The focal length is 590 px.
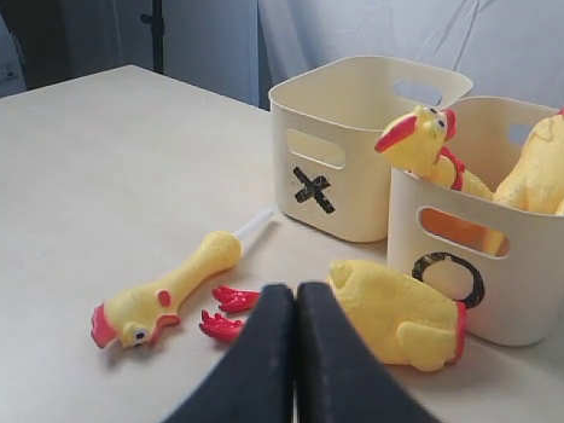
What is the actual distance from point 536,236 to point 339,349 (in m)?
0.42

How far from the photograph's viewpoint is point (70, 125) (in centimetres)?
93.7

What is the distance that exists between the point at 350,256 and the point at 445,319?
0.538ft

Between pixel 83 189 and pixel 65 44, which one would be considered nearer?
pixel 83 189

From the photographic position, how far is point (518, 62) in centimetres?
84.6

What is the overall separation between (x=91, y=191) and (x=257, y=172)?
0.706 feet

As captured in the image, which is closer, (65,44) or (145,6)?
(145,6)

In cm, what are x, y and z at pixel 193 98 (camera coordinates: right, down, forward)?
(-15.6, -20.0, 104.6)

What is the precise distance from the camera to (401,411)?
0.07 metres

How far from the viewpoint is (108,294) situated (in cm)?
59.1

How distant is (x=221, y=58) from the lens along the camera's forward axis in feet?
4.80

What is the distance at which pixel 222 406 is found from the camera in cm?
7.7

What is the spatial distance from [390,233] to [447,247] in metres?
0.07

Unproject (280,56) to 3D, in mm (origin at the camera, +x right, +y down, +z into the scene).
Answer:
(-3, -336, 1268)

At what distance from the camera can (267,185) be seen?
2.559ft

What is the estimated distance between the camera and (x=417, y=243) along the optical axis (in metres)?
0.54

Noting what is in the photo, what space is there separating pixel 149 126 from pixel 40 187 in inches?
8.80

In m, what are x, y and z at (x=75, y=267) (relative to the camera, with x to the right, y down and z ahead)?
(-0.212, 0.057, 0.625)

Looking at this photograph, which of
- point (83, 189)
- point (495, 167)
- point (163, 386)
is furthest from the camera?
point (83, 189)

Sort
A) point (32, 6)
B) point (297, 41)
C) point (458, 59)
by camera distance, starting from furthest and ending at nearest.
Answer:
1. point (32, 6)
2. point (297, 41)
3. point (458, 59)

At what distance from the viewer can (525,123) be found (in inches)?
26.14

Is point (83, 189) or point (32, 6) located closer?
point (83, 189)

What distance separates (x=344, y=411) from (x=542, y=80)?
0.87 metres
